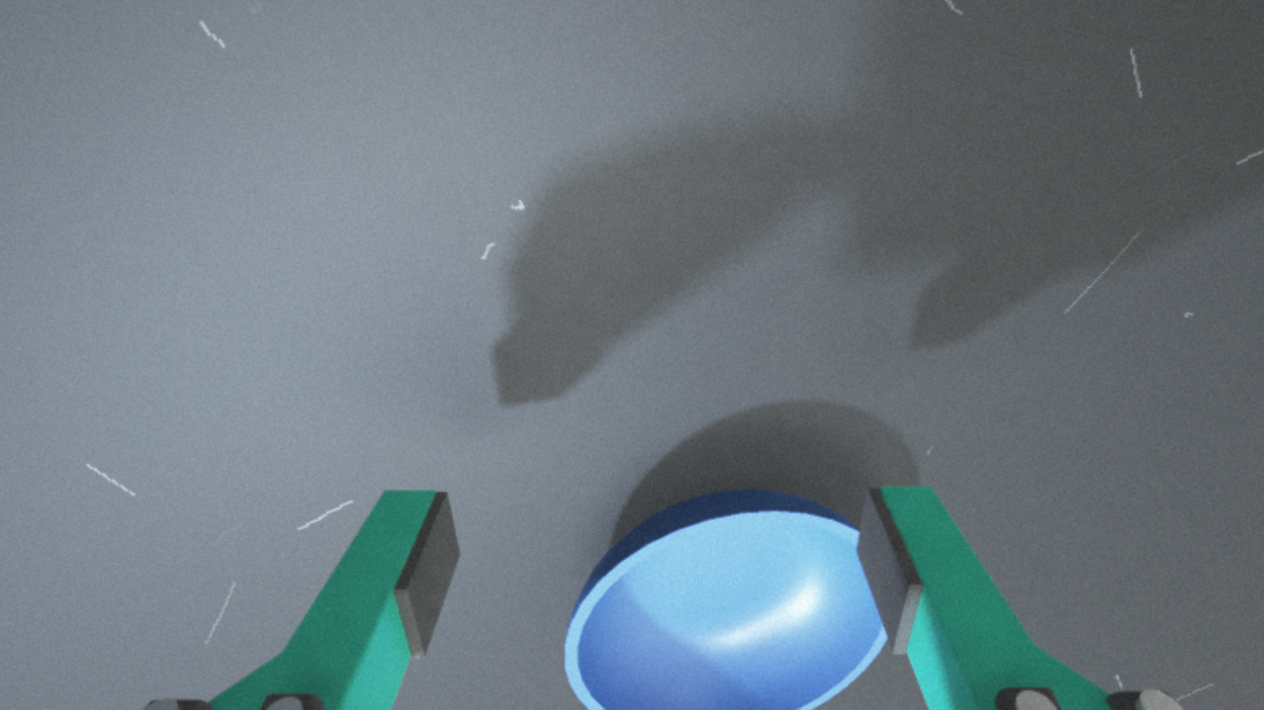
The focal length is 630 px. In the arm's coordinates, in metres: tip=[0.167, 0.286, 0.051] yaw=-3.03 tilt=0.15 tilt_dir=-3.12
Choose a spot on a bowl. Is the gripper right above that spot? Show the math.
Bowl: at (725, 609)
Where the gripper would land: (634, 409)
Gap right in the picture ≈ 0.024 m
Gap up in the picture ≈ -0.070 m
Picture right, in the arm's axes = (cos(yaw), sin(yaw)) = (cos(-3.03), sin(-3.03)) = (-0.994, -0.111)
Picture up, in the arm's axes = (-sin(yaw), cos(yaw)) = (0.111, -0.994)
Move = gap right × picture right + gap up × picture up = 0.024 × (-0.994, -0.111) + (-0.070) × (0.111, -0.994) = (-0.032, 0.067) m
Target = tip + move = (0.167, 0.286) + (-0.032, 0.067) = (0.135, 0.353) m
Distance to move = √((-0.032)² + 0.067²) = 0.074 m
Lined up (within 0.02 m)? 0.074 ≥ 0.02, so no
